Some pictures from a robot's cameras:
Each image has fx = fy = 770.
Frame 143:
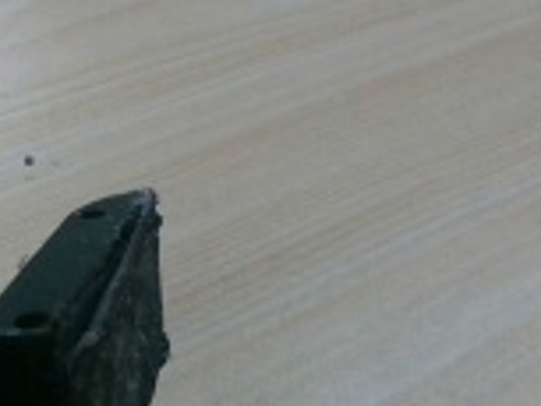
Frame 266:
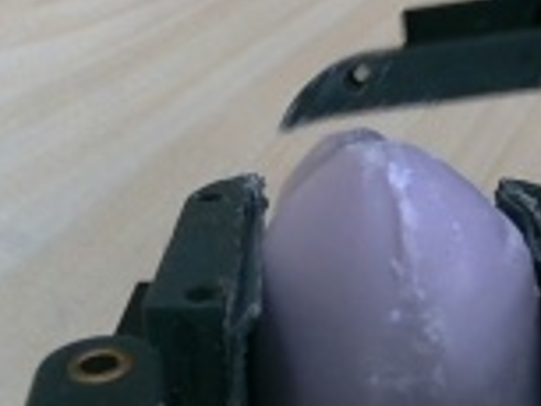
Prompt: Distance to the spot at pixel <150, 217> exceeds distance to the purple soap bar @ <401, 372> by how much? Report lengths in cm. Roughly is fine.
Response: about 16 centimetres

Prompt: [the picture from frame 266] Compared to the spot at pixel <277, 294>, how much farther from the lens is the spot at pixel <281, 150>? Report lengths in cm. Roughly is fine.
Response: about 19 centimetres

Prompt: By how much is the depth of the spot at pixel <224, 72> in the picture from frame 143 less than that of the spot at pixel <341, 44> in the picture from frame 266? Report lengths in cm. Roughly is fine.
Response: 12 centimetres

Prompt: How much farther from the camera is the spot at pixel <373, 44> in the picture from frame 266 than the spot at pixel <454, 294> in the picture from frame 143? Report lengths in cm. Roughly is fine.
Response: 18 centimetres

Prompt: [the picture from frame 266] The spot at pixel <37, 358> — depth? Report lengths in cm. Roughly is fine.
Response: about 19 centimetres

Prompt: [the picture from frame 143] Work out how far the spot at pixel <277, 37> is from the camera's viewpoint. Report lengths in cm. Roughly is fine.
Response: about 23 centimetres

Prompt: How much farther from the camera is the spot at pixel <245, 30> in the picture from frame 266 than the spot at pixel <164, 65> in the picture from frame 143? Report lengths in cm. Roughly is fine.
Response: 9 centimetres

